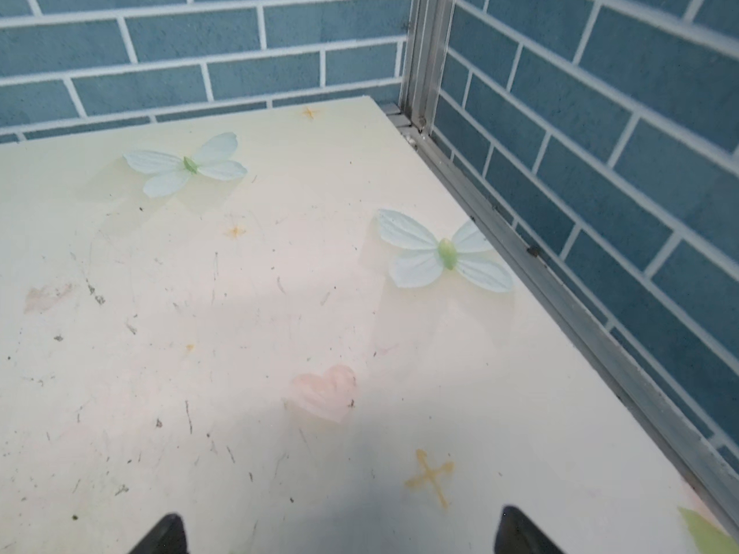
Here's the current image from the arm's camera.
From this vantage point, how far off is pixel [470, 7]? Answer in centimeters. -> 42 centimeters
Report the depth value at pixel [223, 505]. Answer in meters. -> 0.17 meters
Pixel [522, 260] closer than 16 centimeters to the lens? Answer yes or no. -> no
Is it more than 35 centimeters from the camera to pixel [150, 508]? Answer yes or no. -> no
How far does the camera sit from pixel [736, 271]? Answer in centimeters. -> 24 centimeters
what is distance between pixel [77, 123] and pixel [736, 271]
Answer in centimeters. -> 55 centimeters
